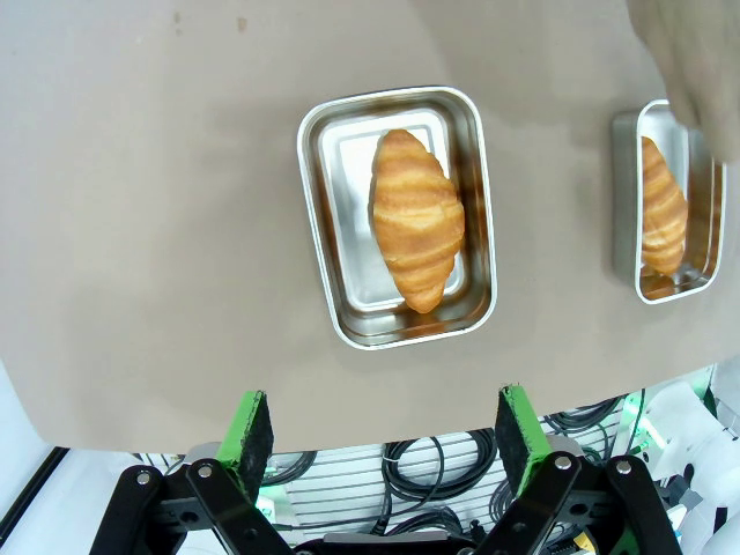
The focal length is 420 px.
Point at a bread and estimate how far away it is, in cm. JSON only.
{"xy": [417, 208], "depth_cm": 29.3}
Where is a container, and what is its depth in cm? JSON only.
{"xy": [340, 132], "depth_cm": 31.5}
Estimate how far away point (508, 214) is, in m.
0.35
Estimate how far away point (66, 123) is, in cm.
28.8
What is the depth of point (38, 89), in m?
0.27
